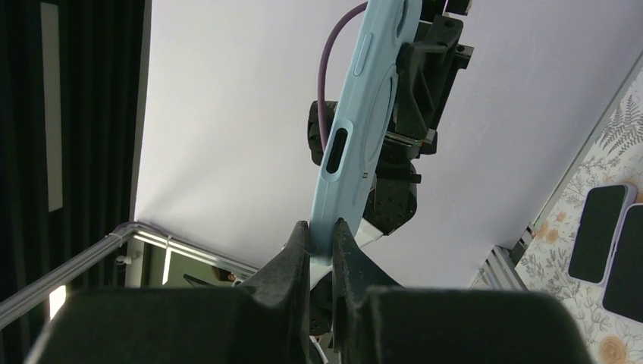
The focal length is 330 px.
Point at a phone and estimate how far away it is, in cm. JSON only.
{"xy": [610, 199], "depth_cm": 47.4}
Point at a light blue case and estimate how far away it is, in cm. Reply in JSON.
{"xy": [391, 17], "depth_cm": 13.9}
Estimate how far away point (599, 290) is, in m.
0.457
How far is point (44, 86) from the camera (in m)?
1.686
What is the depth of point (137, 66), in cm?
226.8
